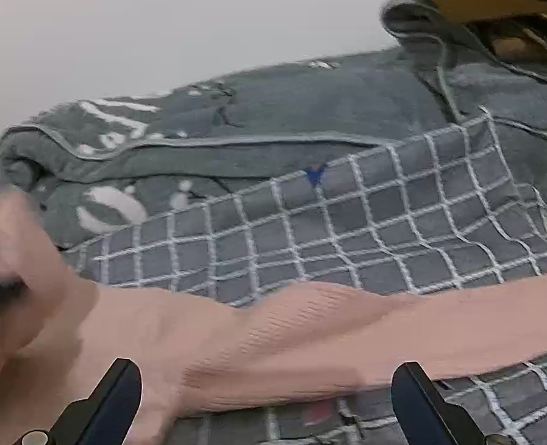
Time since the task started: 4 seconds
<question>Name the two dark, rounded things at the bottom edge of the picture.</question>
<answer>Gripper fingertips</answer>
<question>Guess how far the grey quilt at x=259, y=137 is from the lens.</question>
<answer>42.9 cm</answer>
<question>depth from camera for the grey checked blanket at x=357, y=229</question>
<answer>38.2 cm</answer>
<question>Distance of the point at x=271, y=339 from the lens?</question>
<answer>23.1 cm</answer>
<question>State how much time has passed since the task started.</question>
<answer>4 seconds have passed since the task started.</answer>
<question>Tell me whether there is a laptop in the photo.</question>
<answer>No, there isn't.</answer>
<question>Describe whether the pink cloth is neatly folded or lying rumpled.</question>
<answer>The pink cloth is lying rumpled.</answer>
